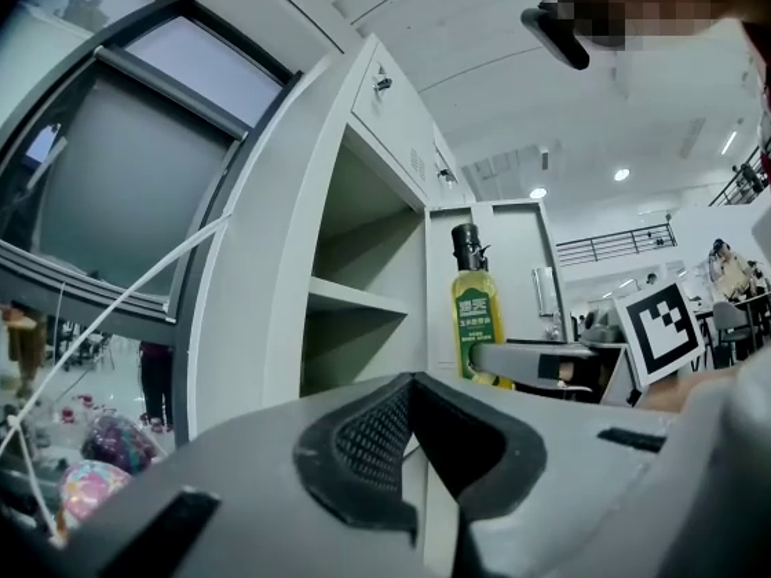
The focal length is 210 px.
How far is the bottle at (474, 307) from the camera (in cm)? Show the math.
Physical size: about 4.6 cm
Endpoints: (453, 311), (499, 304)
Size in the image = sqrt((499 - 453)^2 + (311 - 304)^2) = 47 px
Distance from the camera = focal length * physical size / size in the image = 210 * 4.6 / 47 = 20.6 cm
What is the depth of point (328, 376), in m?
0.49
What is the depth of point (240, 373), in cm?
15.9
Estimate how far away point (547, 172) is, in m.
4.04
